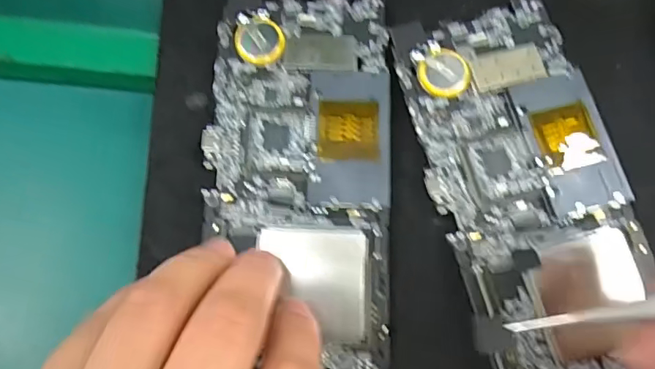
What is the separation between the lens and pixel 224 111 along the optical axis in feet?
0.696

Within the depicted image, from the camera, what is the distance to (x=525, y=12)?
22.6 cm

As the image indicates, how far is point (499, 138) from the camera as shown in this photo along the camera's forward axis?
21.3cm

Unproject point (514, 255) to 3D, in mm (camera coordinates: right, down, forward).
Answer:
(73, 28, 204)

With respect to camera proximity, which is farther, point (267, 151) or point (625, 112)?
point (625, 112)

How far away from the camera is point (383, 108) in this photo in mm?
212

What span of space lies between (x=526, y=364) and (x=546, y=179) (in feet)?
0.233

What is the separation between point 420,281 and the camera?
0.209m

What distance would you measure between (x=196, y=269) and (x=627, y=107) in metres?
0.201

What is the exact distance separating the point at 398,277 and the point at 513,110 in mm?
84

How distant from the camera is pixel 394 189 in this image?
0.212 meters

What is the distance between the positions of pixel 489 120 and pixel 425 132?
0.028 metres

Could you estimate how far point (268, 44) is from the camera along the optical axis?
0.710ft

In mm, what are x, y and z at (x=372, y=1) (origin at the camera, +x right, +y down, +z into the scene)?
(20, -81, 224)

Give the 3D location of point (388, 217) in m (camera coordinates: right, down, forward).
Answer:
(0.024, 0.013, 0.207)

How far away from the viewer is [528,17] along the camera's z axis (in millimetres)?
225

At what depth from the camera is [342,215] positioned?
206mm

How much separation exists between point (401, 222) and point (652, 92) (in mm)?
127

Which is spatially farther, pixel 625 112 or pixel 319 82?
pixel 625 112

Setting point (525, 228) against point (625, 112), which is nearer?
point (525, 228)
